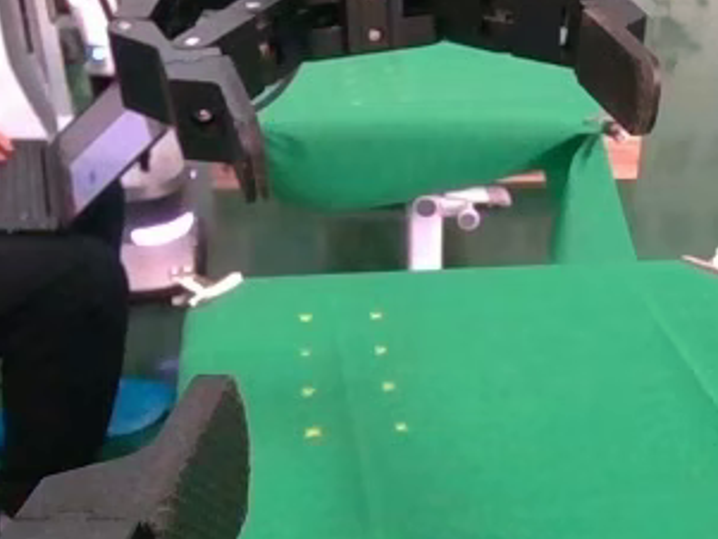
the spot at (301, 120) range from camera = 58 in.
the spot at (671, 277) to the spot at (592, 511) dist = 15 in.
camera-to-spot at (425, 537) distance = 30 in.
